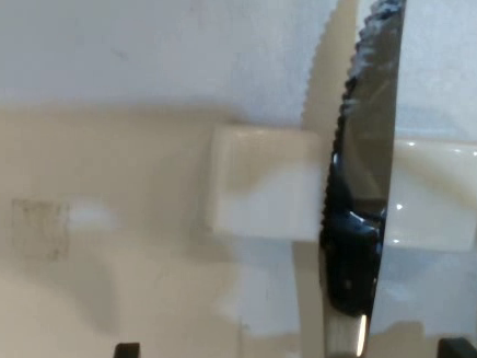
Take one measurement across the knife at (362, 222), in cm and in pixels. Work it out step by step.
True size ≈ 1.6 cm
Endpoints: (323, 218), (384, 225)
Apparent size = √((384 - 323)² + (225 - 218)²) = 61 px
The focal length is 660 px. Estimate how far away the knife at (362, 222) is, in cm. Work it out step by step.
Distance = focal length × true size / apparent size = 660 × 1.6 / 61 = 17.3 cm
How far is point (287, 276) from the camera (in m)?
0.210
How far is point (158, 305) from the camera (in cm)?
21.6
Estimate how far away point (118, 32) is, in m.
0.200
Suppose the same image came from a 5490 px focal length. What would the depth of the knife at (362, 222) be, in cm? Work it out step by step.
Distance = focal length × true size / apparent size = 5490 × 1.6 / 61 = 144.0 cm
